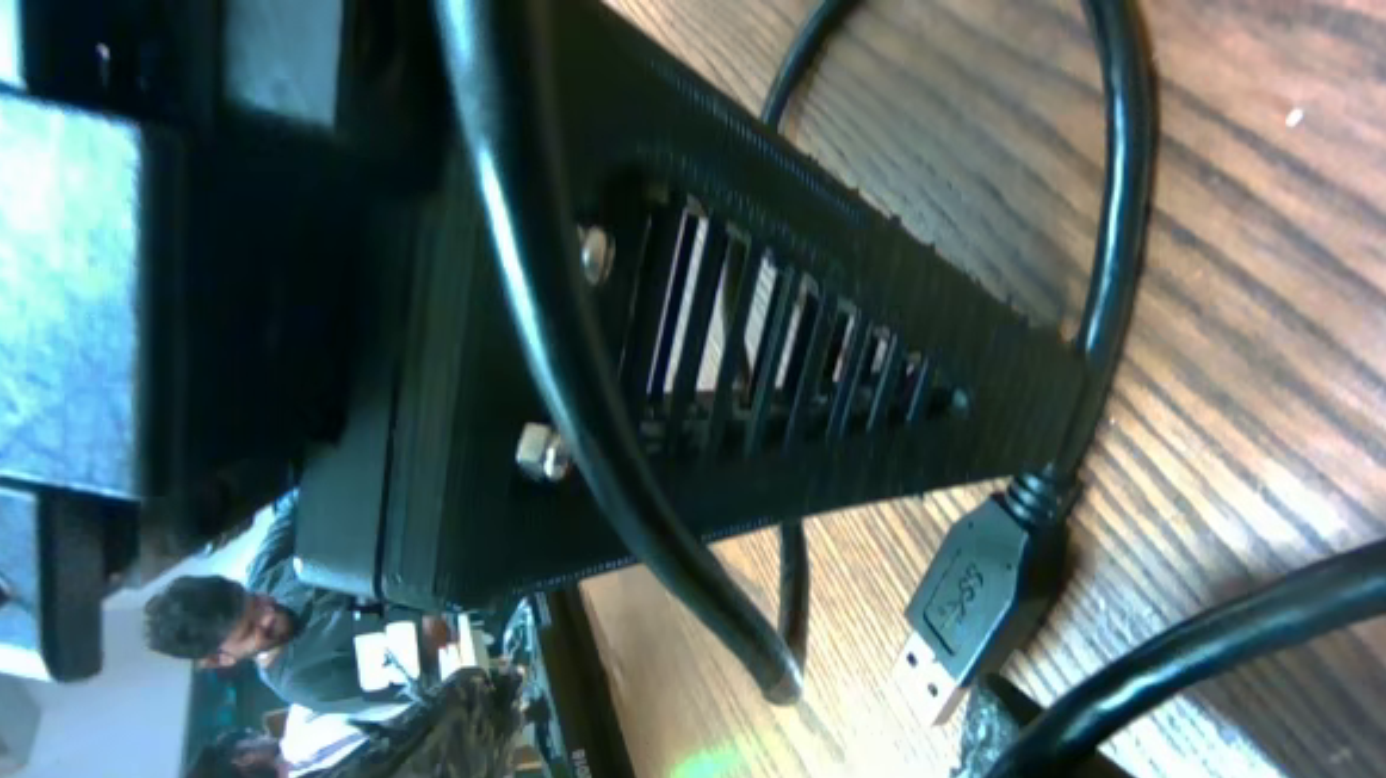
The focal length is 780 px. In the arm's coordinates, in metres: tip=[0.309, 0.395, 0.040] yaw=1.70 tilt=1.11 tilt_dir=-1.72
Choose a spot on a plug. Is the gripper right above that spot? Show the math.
Plug: at (993, 583)
Where the gripper would land: (980, 646)
Offset right in the picture ≈ 0.001 m
Offset up in the picture ≈ 0.010 m
Picture right, in the arm's axes = (cos(yaw), sin(yaw)) = (cos(1.70), sin(1.70)) = (-0.129, 0.992)
Picture up, in the arm's axes = (-sin(yaw), cos(yaw)) = (-0.992, -0.129)
Move = offset right · picture right + offset up · picture up = 0.001 · (-0.129, 0.992) + 0.010 · (-0.992, -0.129) = (-0.010, 0.000) m
New position = tip + move = (0.309, 0.395) + (-0.010, 0.000) = (0.299, 0.395) m
Length of the move = √((-0.010)² + 0.000²) = 0.010 m
Lined up (within 0.02 m)? 0.010 < 0.02, so yes
